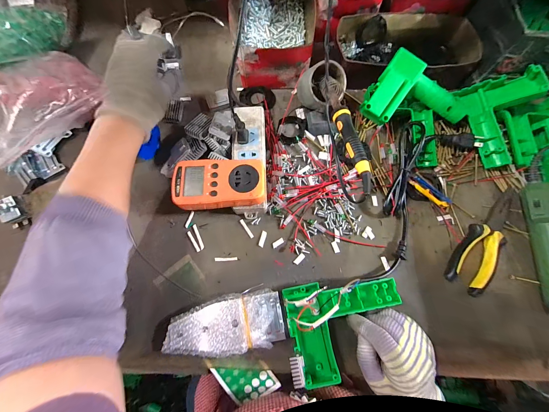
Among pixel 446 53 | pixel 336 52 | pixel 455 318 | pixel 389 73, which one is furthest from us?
pixel 446 53

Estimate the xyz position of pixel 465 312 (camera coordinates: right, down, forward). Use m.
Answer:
(0.269, 0.149, 0.328)

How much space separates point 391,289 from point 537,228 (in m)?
0.244

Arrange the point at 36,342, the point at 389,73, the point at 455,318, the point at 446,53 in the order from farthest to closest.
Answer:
the point at 446,53
the point at 389,73
the point at 455,318
the point at 36,342

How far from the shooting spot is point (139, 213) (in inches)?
14.42

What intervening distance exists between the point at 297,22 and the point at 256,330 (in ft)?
1.857

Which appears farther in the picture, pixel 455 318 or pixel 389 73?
pixel 389 73

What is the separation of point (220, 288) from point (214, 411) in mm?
225

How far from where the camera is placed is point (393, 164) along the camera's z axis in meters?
0.399

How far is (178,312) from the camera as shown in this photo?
324 mm

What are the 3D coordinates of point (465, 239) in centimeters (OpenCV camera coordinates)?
(29.5, 5.1, 35.9)

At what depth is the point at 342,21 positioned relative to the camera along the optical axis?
447 mm

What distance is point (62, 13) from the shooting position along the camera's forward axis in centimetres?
43.0

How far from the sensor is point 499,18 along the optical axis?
1.214 feet

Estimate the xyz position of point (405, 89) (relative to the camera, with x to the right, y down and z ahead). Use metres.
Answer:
(0.208, -0.186, 0.372)

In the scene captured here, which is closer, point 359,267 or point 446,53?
point 359,267

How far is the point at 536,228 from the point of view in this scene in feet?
1.125

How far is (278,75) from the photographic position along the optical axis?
1.376 feet

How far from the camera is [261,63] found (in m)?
0.394

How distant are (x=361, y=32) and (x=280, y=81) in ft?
0.621

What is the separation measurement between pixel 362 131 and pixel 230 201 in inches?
10.73

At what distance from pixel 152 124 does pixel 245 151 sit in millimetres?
135

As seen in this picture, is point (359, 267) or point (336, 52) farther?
point (336, 52)
